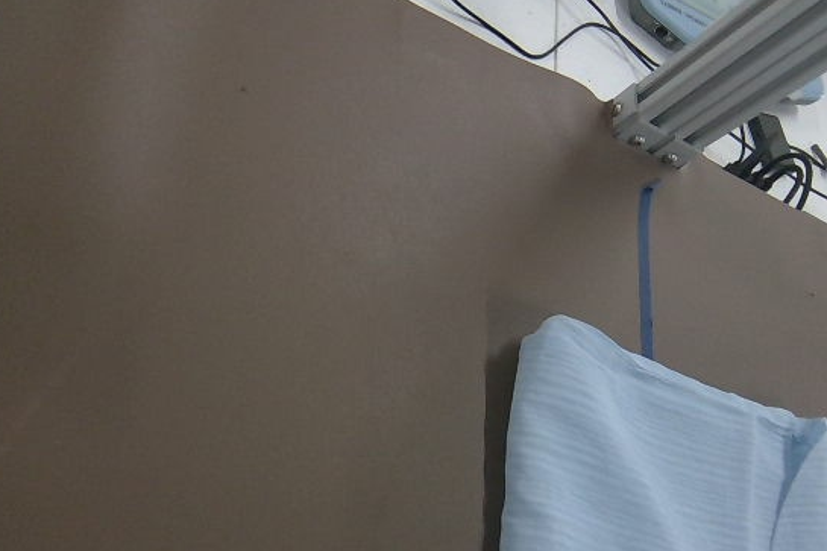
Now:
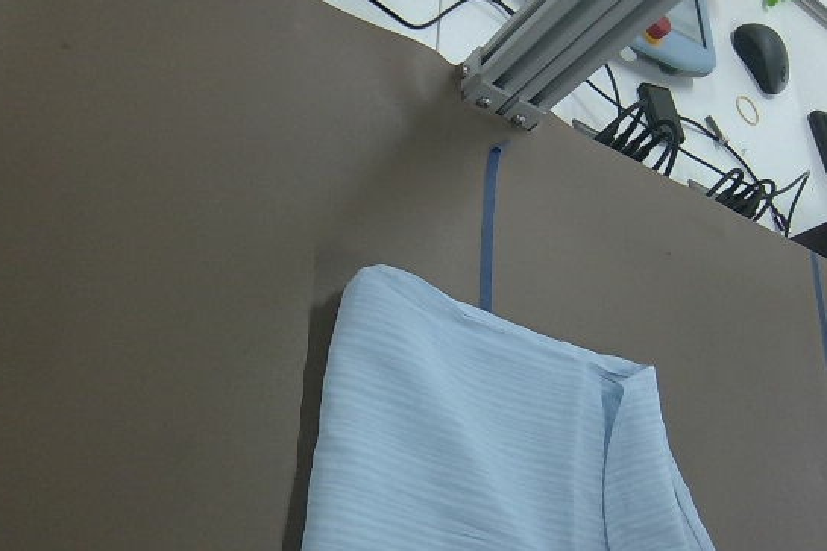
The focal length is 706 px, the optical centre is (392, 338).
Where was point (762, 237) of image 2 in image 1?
out of view
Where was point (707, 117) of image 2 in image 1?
[814, 145]
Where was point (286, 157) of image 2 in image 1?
[457, 202]
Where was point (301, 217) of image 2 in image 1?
[476, 265]
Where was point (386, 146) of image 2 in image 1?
[548, 188]
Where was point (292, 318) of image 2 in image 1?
[475, 372]
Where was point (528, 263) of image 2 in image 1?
[688, 308]
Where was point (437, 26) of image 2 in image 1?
[555, 56]
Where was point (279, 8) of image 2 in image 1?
[441, 46]
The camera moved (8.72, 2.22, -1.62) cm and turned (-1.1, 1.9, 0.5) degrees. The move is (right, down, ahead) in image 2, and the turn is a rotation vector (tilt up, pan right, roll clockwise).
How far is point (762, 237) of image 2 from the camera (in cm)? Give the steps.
Match in image 1: out of view, so can't triangulate
Estimated depth ~ 66.5 cm
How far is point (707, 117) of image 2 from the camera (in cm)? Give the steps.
Match in image 1: (814, 145)
Lens distortion: small
Without the rotation = (814, 145) rotated by (1.1, -1.9, -0.5) degrees = (783, 131)
Disparity in x = 783 - 707 = 76 px
Pixels from centre = 783 - 392 = 391 px
Depth = (focal length * move right - pixels from centre * move ahead) / disparity = (706 * 8.72 - 391 * (-1.62)) / 76 = (6156.32 - (-633.42)) / 76 = 6789.74 / 76 = 89.3 cm
